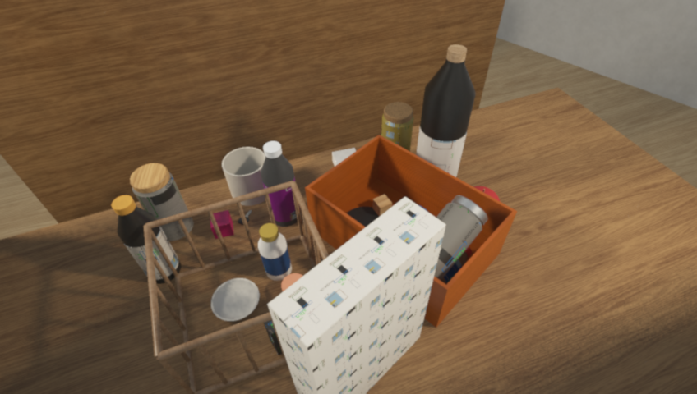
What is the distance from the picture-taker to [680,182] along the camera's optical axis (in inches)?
34.81

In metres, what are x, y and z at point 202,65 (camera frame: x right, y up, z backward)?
(-0.367, 0.332, -1.043)

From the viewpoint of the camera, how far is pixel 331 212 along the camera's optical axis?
71.2 cm

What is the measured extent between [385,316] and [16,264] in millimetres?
733

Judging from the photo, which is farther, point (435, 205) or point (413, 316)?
point (435, 205)

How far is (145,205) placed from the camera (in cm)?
73.0

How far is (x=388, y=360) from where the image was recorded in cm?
59.8

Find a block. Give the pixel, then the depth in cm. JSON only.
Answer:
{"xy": [223, 224], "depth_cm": 78.8}

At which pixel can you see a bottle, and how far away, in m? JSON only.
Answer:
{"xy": [136, 235], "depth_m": 0.648}

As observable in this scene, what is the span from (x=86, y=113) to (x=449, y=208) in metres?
0.908

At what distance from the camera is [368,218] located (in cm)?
82.7

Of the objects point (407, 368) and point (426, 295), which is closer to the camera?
point (426, 295)

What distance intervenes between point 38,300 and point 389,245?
668 millimetres

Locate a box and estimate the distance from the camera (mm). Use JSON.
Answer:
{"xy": [360, 304], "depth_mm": 398}

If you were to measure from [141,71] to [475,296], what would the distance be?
0.905 meters

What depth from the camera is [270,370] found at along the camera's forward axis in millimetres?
635

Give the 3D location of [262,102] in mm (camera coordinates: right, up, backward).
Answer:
(-244, 270, -1179)

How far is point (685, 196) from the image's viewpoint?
857 millimetres

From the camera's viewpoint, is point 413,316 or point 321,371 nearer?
point 321,371

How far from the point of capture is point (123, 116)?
105.7 centimetres
